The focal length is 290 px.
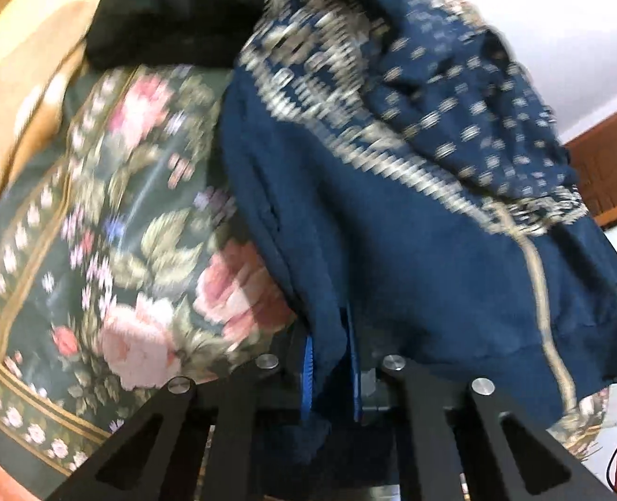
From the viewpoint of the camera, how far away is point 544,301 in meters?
0.14

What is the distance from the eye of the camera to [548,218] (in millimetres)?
185

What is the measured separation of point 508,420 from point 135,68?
301 millimetres

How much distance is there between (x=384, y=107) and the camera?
18.5 centimetres

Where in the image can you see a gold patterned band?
[331,119]

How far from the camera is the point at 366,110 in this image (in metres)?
0.19

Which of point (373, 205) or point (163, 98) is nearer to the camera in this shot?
point (373, 205)

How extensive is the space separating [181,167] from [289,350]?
14.2 centimetres

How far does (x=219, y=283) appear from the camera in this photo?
0.497 feet

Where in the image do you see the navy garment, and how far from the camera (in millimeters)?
(425, 260), 134 millimeters

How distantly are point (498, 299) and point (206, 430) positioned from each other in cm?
15.4

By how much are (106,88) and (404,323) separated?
0.890 ft

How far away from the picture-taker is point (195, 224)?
16.3 cm

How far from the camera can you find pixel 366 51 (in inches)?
6.85

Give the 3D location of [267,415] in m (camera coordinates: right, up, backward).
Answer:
(-0.011, -0.042, -0.065)

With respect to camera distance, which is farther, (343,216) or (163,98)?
(163,98)

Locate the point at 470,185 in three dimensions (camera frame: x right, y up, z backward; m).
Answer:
(0.119, 0.047, -0.184)

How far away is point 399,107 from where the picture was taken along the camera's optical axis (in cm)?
18.2

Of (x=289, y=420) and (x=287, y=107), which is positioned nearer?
(x=289, y=420)
